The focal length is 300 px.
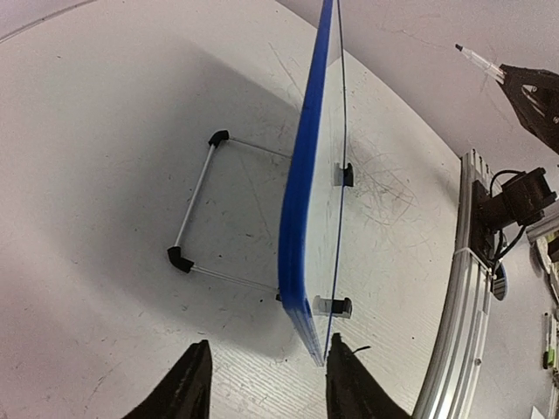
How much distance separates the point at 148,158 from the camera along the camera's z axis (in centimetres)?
27.2

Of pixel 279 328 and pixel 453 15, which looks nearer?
pixel 279 328

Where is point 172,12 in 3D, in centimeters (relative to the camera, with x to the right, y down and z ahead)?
(-16.1, -30.9, 39.4)

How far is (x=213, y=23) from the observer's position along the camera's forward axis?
418 mm

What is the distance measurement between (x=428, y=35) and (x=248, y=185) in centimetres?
49.3

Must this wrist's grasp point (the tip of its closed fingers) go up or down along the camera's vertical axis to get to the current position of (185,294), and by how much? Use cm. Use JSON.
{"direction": "down", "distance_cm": 2.4}

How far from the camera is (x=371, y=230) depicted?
0.35m

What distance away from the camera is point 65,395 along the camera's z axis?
0.504ft

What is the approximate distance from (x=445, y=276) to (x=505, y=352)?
0.23m

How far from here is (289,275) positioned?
0.07 m

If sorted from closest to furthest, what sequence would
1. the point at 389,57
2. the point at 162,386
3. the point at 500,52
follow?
the point at 162,386 → the point at 500,52 → the point at 389,57

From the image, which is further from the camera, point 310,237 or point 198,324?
point 198,324

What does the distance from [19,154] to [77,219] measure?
3.89 inches

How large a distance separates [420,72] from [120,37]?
22.12 inches

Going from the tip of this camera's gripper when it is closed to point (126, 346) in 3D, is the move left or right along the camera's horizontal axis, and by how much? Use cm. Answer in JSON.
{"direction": "left", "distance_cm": 11.3}

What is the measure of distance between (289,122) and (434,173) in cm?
30.2

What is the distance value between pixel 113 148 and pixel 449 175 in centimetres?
56.5

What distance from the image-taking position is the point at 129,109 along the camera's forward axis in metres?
0.29

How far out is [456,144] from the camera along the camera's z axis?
59.0 cm

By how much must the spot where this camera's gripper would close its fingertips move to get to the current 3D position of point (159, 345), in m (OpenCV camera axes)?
(-0.089, 0.059, 0.111)

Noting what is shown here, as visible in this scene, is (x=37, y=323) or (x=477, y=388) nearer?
(x=37, y=323)

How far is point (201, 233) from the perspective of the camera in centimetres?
26.3

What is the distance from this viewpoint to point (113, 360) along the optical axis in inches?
7.24

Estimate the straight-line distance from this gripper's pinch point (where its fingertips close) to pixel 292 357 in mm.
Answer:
175

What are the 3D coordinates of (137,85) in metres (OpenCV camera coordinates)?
(-0.157, -0.139, 0.304)

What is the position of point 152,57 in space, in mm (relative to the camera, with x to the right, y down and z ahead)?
(-155, -191, 333)

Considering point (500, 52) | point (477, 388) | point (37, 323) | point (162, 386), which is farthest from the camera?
point (500, 52)
